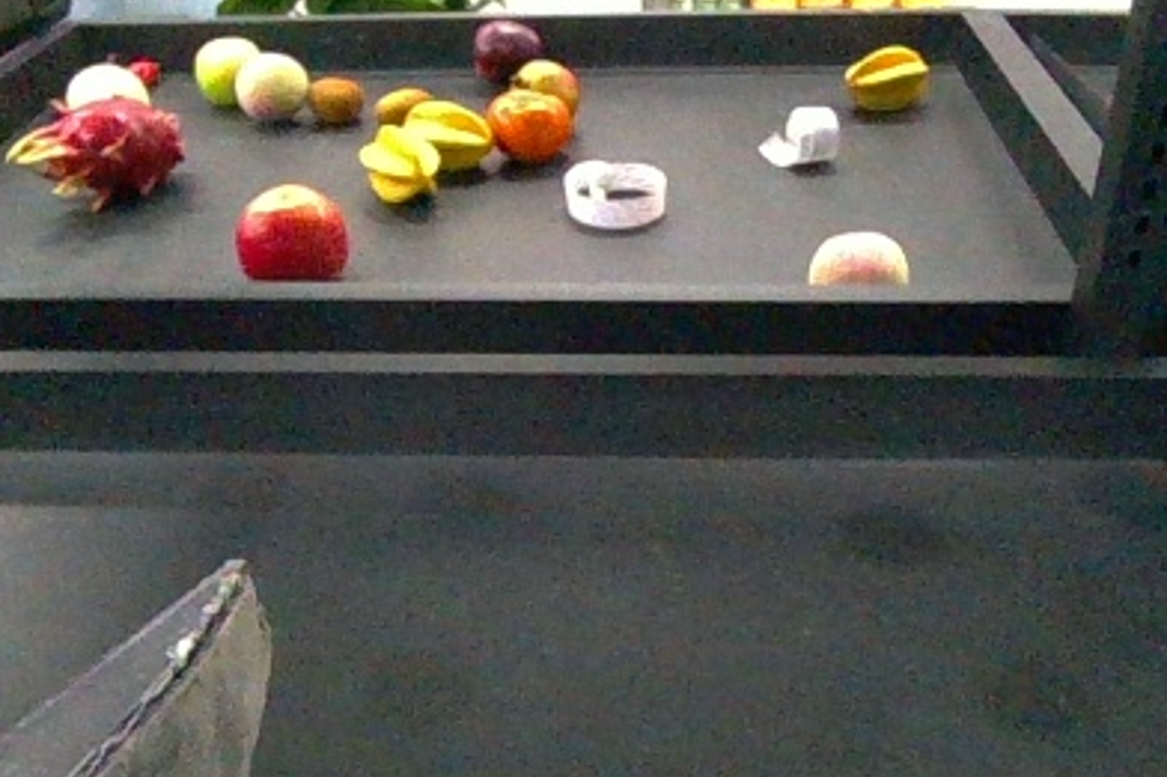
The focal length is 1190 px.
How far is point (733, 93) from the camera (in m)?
1.413
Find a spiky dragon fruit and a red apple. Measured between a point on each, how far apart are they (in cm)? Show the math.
Spiky dragon fruit: pixel (108, 150), depth: about 117.3 cm
Red apple: pixel (293, 236), depth: about 100.1 cm
Difference across the image: about 25.4 cm
Depth difference = 117.3 - 100.1 = 17.2 cm
Total distance = sqrt(difference across the image^2 + depth difference^2) = sqrt(25.4^2 + 17.2^2) = 30.7 cm
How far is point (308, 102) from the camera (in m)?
1.387
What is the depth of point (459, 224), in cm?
113.0
